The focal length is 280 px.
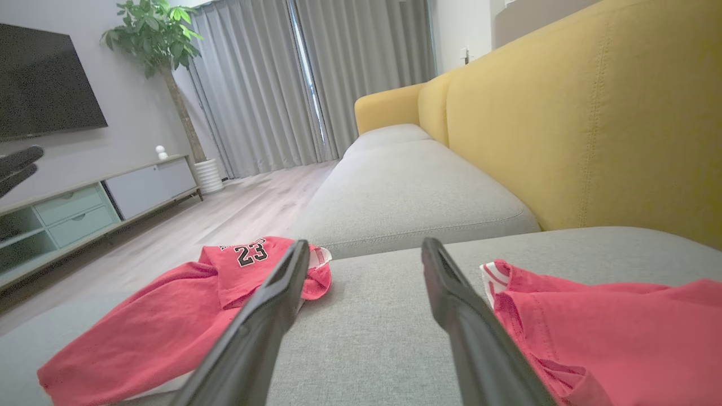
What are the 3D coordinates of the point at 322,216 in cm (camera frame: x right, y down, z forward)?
(-9.5, -2.4, 66.7)

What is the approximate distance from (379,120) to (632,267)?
8.591ft

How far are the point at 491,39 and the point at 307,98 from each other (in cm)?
248.4

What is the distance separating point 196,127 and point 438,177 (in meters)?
3.649

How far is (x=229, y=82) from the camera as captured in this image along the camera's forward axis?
3451mm

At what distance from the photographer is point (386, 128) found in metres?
2.380

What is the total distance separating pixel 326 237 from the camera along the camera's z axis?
597 millimetres

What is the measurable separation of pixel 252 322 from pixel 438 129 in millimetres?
1707

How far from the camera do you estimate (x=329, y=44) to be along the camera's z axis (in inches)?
125.96

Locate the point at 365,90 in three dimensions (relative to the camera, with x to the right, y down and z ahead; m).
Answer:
(0.047, -1.659, 3.365)

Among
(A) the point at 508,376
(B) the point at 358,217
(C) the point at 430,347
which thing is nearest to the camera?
(A) the point at 508,376

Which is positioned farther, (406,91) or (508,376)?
(406,91)

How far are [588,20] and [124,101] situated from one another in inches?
135.61

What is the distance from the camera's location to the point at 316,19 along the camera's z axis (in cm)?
311.5

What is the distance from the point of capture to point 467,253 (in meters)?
0.377

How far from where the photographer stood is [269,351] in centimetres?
7.1

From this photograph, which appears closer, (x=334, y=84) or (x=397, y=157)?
(x=397, y=157)

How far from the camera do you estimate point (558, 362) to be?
16.2cm

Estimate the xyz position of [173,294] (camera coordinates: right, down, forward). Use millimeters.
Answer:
(-196, 71, 285)

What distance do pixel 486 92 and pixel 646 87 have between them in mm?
478

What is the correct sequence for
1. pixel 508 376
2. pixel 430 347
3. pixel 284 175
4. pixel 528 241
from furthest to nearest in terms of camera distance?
pixel 284 175, pixel 528 241, pixel 430 347, pixel 508 376

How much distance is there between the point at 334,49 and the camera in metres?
3.218

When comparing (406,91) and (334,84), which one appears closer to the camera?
(406,91)
